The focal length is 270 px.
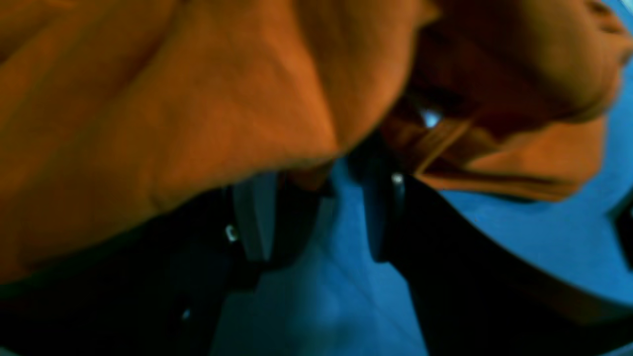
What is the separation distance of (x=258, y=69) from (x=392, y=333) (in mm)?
124

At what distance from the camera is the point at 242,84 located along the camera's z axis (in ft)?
0.235

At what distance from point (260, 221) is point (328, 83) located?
4.7cm

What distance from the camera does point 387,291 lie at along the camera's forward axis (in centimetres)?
12.6

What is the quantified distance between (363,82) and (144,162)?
0.191ft

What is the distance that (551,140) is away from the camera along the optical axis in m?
0.119

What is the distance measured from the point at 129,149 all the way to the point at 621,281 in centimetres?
21.8

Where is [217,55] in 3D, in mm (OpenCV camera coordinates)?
(-26, -33, 72)

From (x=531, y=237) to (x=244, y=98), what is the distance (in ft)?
0.487

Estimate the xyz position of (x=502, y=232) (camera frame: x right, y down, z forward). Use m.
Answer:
(0.091, 0.026, 0.133)

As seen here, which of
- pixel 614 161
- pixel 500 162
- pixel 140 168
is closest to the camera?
pixel 140 168

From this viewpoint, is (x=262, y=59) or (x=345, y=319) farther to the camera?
(x=345, y=319)

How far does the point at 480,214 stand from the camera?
0.438 feet

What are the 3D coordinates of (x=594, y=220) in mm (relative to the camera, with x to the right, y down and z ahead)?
(141, 21, 136)

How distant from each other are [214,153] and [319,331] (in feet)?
0.322

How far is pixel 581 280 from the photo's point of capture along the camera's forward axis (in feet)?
0.432

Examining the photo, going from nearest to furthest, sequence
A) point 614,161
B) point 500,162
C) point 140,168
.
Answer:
point 140,168, point 500,162, point 614,161

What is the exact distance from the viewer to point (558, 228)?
0.442ft

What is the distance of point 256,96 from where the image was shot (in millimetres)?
72

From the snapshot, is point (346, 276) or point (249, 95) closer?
point (249, 95)

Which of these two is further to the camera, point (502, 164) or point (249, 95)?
point (502, 164)

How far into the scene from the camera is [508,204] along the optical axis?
135 millimetres

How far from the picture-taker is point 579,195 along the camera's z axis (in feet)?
0.451
